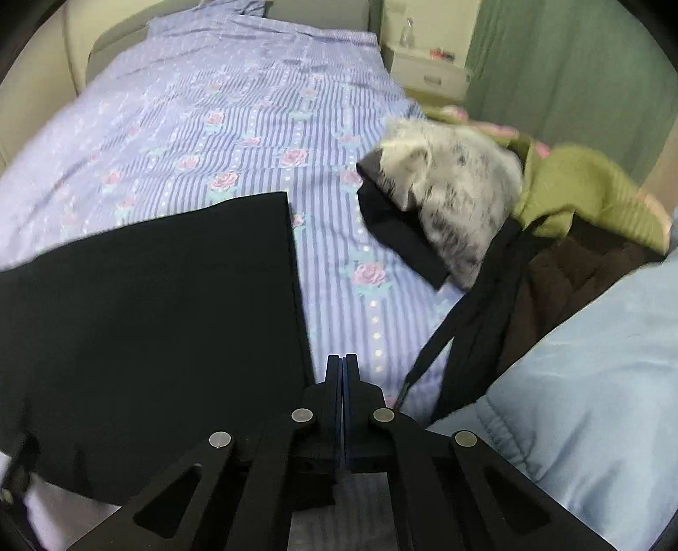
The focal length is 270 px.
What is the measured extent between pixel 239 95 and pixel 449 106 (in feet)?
4.808

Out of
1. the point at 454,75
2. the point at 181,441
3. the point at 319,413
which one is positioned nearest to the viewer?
the point at 319,413

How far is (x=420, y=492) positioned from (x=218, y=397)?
0.111 meters

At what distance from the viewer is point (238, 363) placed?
12.8 cm

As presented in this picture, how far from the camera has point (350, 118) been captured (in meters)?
0.262

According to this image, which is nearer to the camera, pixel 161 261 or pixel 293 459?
pixel 293 459

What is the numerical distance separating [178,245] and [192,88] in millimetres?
365

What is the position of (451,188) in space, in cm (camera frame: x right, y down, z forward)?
(7.3, -5.7, 15.7)

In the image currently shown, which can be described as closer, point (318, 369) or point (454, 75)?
point (318, 369)

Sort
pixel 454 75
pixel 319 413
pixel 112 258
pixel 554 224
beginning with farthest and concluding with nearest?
pixel 454 75 → pixel 554 224 → pixel 112 258 → pixel 319 413

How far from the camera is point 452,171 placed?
0.515 ft

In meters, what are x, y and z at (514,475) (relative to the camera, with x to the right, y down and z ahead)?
(0.046, 0.051, 0.043)

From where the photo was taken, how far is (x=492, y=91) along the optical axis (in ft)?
3.075

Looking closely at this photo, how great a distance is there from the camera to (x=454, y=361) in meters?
0.145

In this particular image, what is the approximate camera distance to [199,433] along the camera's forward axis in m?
0.106

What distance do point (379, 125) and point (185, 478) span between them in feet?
1.023

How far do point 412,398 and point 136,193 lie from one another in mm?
278

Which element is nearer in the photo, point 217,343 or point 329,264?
point 217,343

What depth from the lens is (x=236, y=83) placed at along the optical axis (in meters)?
0.320

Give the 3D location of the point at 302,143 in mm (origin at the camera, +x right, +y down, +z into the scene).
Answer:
(-35, -124, 228)

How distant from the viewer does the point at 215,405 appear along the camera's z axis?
0.379 feet

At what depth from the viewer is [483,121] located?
107.0 cm

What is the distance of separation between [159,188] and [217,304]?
139 mm
